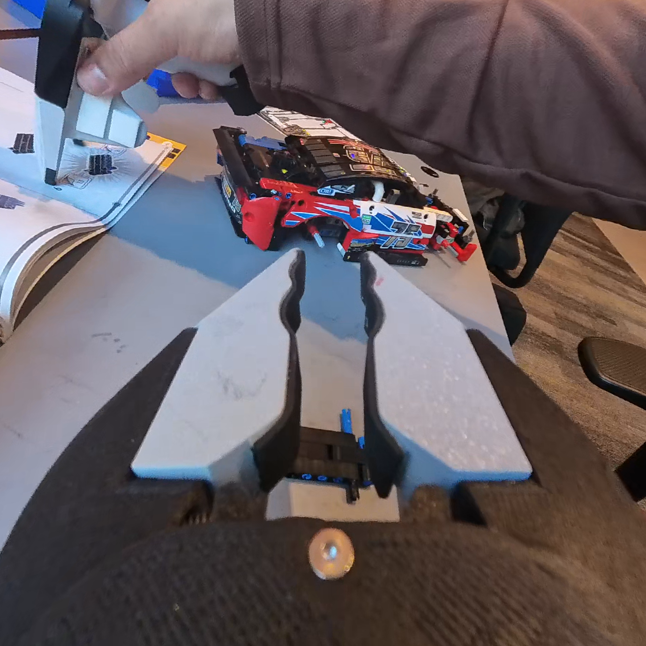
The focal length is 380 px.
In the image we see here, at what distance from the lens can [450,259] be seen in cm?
41.3

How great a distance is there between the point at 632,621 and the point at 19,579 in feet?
0.26

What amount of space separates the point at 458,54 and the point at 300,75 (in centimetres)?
9.2

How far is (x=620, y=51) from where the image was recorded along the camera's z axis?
0.605 ft

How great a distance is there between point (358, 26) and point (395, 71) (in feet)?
0.10

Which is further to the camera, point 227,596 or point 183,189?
point 183,189

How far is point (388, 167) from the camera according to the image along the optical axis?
338 millimetres

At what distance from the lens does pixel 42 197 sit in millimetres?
221

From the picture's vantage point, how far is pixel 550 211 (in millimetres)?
1020

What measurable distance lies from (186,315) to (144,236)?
3.02 inches

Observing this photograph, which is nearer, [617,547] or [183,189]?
[617,547]

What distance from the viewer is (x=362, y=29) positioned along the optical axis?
0.20m

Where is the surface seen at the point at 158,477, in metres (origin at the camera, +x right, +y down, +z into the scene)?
(-0.027, 0.025, 0.067)

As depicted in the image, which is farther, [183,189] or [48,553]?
[183,189]

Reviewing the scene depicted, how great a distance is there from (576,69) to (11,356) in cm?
32.3

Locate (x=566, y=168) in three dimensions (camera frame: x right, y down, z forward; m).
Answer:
(0.154, -0.099, 0.224)

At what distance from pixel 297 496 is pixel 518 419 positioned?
13.7 centimetres

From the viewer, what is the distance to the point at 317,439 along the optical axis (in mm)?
202

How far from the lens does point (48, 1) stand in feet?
0.60

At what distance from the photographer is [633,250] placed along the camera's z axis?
3270 mm

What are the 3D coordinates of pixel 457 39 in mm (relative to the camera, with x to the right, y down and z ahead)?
(76, -159, 194)
